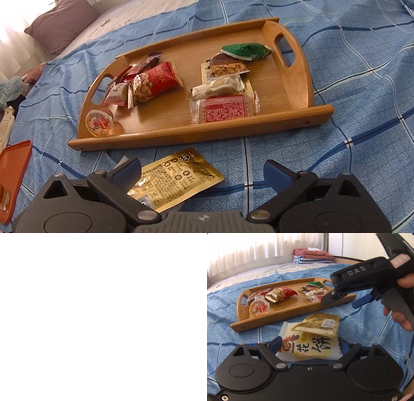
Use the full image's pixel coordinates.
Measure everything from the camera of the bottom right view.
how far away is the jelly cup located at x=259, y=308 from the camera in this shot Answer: Around 0.203 m.
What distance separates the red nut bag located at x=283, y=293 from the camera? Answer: About 0.267 m.
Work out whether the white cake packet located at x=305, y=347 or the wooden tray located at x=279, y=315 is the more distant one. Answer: The wooden tray is more distant.
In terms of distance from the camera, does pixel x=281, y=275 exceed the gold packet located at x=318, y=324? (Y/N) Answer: Y
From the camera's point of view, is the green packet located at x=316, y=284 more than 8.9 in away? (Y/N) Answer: Y
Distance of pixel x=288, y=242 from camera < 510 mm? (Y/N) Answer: N
